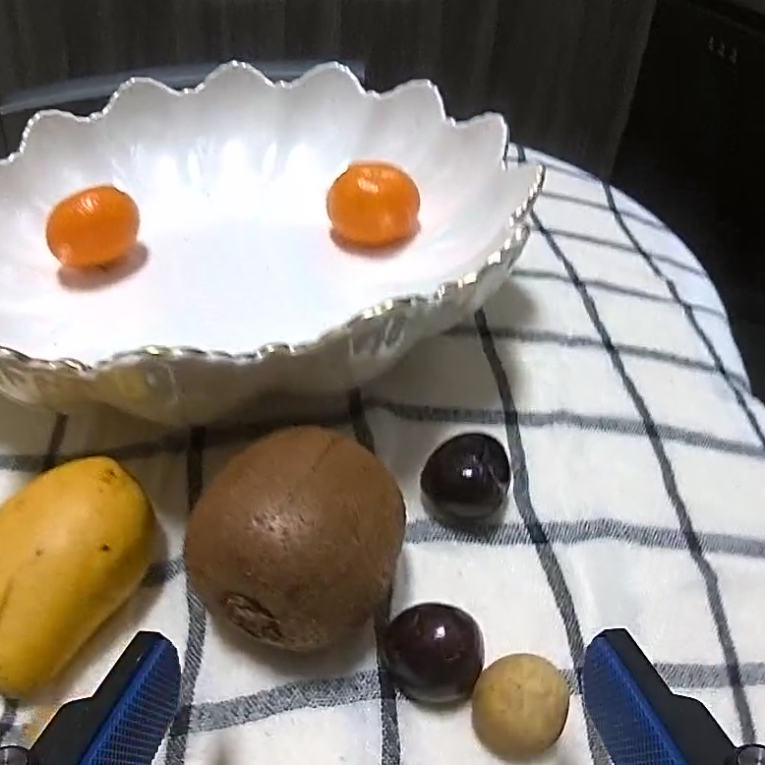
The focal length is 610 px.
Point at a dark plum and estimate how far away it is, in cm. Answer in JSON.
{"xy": [433, 651], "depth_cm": 15.1}
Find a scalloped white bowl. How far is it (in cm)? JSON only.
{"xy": [8, 376], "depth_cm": 15.7}
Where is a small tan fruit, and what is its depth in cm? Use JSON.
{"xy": [521, 712], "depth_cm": 14.1}
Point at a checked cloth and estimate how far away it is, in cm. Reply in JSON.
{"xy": [667, 484], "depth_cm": 21.6}
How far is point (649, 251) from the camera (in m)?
0.329
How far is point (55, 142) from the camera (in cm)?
27.5
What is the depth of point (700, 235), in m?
0.635
